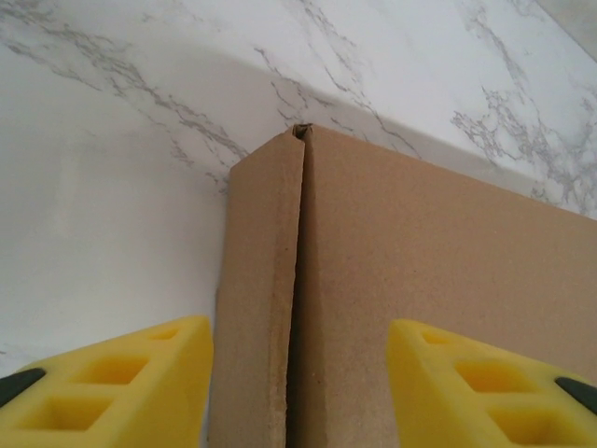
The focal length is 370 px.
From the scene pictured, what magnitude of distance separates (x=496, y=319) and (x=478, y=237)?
0.038m

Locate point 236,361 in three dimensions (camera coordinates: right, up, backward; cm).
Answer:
(-2.1, -4.9, -12.7)

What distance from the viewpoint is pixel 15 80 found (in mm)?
120

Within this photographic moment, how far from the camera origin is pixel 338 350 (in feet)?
0.378

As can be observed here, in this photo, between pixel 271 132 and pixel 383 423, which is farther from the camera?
pixel 271 132

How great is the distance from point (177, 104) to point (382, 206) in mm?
93

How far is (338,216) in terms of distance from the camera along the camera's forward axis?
124 millimetres

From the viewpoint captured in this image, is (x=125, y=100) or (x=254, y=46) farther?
(x=254, y=46)

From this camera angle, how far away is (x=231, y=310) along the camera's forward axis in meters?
0.136

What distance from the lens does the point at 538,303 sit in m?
0.185

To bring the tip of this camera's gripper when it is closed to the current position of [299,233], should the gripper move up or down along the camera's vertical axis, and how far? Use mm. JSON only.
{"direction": "up", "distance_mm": 26}

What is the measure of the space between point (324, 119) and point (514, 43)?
24.6cm

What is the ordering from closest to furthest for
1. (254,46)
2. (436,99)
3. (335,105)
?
(254,46) → (335,105) → (436,99)

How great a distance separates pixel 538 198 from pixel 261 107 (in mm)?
275

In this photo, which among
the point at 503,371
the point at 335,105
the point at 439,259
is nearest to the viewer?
the point at 503,371

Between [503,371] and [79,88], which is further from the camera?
[79,88]

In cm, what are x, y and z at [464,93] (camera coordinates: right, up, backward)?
(12.4, 9.5, -26.9)

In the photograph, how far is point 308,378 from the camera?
0.113 m

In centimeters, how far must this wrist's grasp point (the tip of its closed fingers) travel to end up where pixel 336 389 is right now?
3.0

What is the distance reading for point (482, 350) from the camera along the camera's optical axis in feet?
0.239

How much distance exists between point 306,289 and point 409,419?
0.049 metres

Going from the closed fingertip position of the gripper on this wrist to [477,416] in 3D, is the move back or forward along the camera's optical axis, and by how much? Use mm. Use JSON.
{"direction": "back", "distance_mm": 42}

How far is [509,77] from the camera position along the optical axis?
0.311 meters

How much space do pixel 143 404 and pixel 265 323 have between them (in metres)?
0.058

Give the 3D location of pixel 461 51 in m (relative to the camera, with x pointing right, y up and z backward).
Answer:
(0.124, 0.129, -0.273)

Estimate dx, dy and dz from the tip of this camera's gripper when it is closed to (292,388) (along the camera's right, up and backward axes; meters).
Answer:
(-0.002, -0.023, -0.019)

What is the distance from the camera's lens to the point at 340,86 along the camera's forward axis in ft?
0.659
